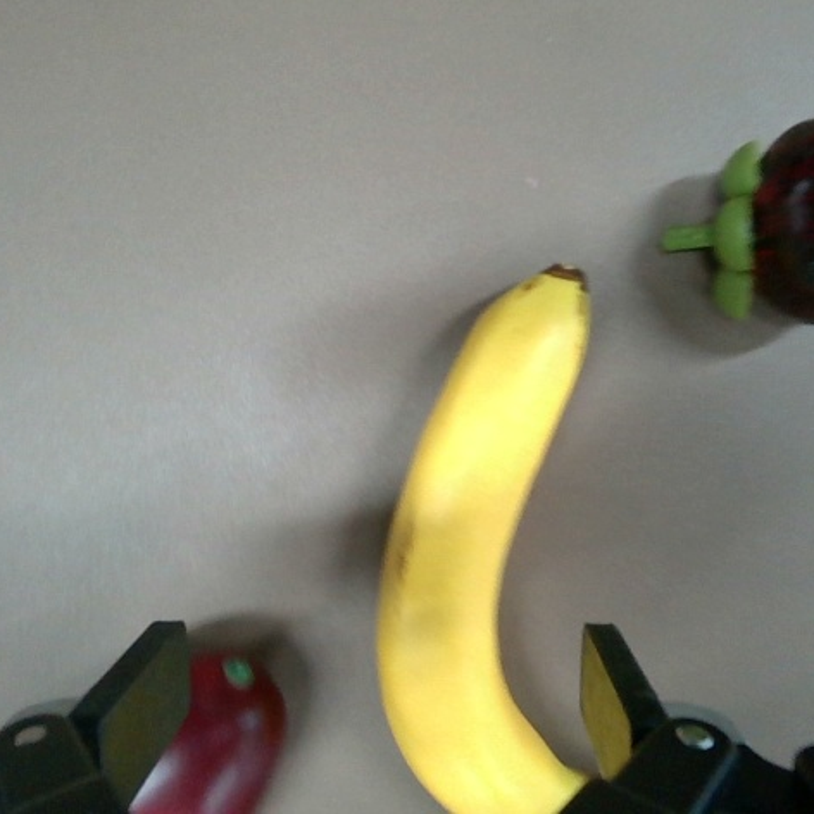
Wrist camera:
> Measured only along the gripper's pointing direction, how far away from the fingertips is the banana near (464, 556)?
3.6cm
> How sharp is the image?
The image is somewhat soft and slightly blurry.
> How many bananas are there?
One
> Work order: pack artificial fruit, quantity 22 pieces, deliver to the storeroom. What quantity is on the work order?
22 pieces
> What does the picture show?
A yellow banana lies on a plain grey surface between two black gripper fingers, with a dark red object at the lower left and a dark round fruit-like object with green leaves at the right edge.
